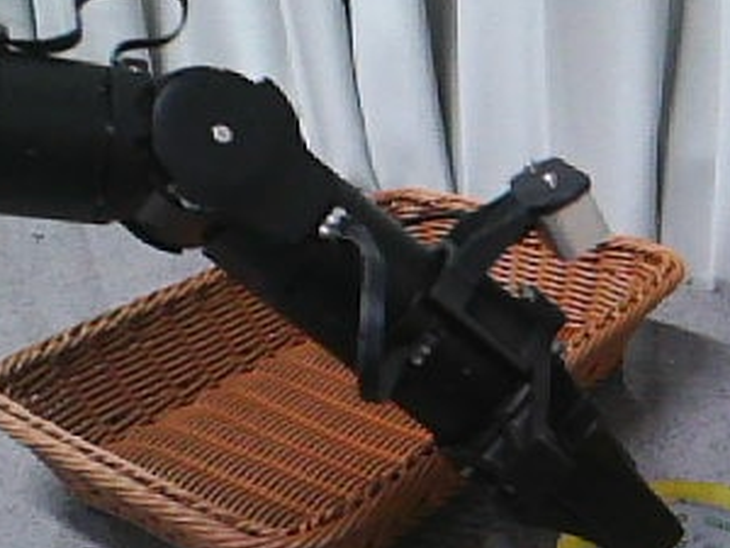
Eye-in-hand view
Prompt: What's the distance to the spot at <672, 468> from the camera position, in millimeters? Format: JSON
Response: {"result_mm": 611}

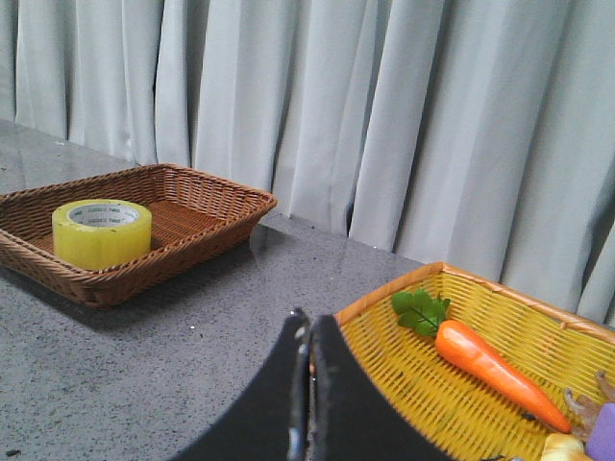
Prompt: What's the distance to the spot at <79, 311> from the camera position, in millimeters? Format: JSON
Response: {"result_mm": 497}

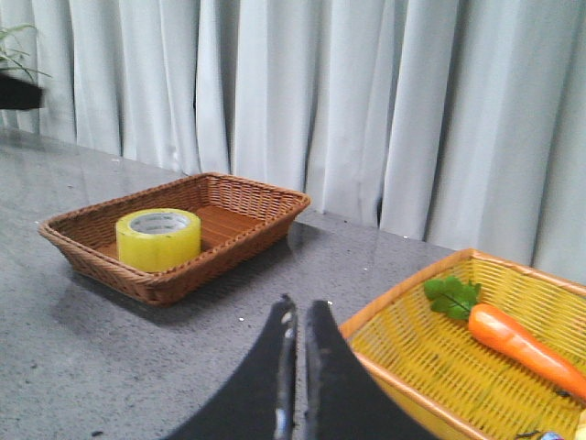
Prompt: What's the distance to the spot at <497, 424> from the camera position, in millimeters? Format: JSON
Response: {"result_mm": 393}

